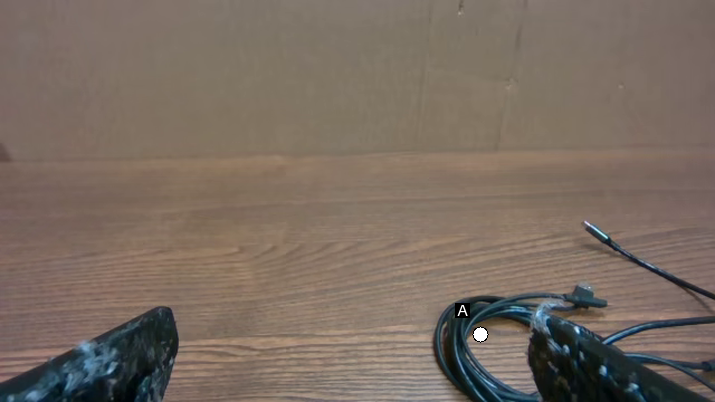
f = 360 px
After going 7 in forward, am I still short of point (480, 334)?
no
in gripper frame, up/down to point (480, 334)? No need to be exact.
down: 6 in
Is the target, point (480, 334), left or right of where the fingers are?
right
